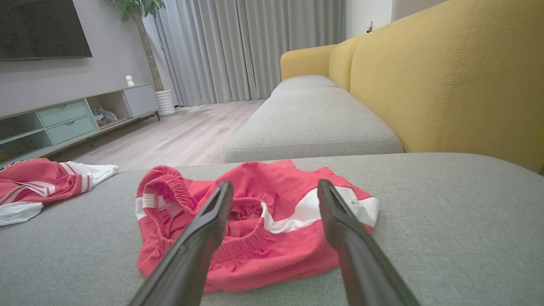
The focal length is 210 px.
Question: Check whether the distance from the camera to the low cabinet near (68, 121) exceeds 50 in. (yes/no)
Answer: Yes.

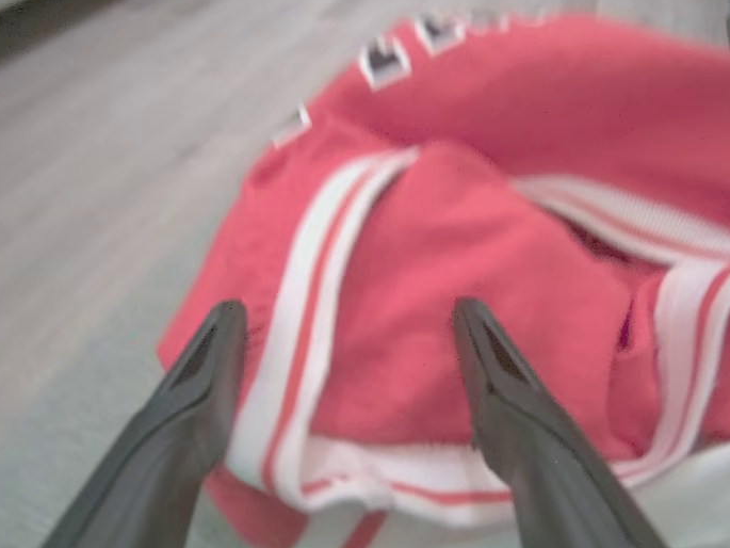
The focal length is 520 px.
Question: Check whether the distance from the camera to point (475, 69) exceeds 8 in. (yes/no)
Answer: No.

